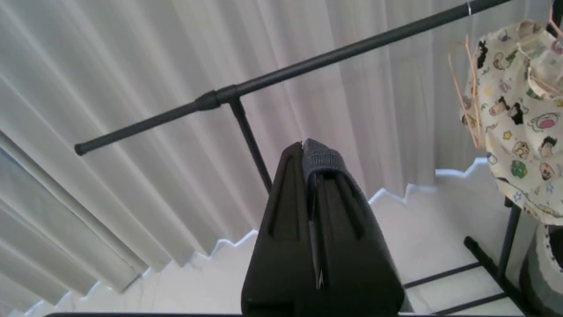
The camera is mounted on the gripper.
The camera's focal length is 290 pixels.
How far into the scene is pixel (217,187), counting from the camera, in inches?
59.1 in

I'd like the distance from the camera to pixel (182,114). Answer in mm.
543 mm

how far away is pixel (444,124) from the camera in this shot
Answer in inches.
55.3 in

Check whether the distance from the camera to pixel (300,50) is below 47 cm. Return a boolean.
false

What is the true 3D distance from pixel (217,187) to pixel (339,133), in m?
0.684 m

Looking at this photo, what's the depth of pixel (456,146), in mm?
1505 mm

